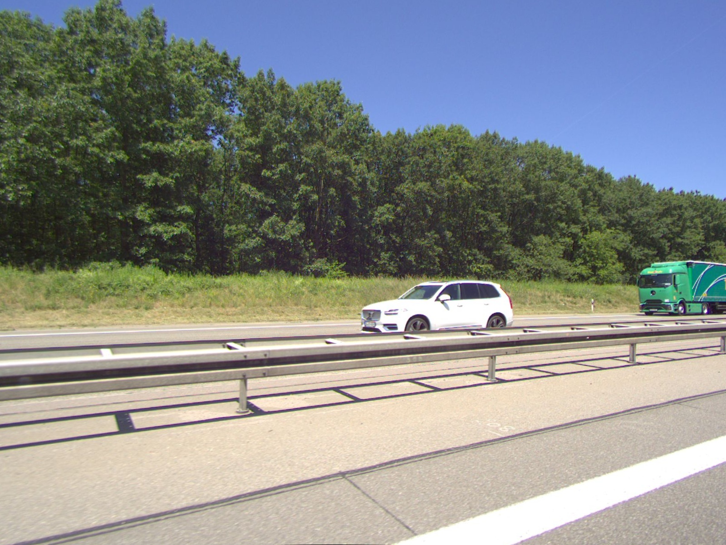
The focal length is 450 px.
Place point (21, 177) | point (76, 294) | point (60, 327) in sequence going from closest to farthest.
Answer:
point (60, 327)
point (76, 294)
point (21, 177)

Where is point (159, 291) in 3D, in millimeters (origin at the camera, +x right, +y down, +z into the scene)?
(-11264, 1027, 24065)

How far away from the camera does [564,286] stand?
144 ft

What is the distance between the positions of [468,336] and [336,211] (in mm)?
39340

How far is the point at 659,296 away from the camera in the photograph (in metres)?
36.3

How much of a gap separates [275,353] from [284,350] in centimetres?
12

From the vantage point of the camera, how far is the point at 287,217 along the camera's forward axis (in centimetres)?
4445

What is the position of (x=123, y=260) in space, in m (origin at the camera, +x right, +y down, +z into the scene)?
(-17.40, -0.84, 31.41)

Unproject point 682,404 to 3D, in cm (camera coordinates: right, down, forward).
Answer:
(395, 158, 578)

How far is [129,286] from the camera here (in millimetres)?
23506

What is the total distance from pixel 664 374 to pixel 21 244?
1529 inches

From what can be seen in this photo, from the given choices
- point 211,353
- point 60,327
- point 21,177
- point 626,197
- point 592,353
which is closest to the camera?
point 211,353

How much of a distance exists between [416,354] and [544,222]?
6112 cm

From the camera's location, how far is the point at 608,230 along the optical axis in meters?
60.0

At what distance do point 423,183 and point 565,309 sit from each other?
18.1 metres

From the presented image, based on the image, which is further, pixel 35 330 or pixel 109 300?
pixel 109 300

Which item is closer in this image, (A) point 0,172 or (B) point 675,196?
(A) point 0,172

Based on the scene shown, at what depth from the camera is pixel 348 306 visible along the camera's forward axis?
28675 mm

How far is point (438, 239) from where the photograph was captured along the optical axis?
56.2 meters

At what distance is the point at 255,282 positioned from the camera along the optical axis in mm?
28007

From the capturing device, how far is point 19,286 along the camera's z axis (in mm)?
20954

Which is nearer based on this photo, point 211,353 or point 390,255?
point 211,353

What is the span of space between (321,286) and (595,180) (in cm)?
5563
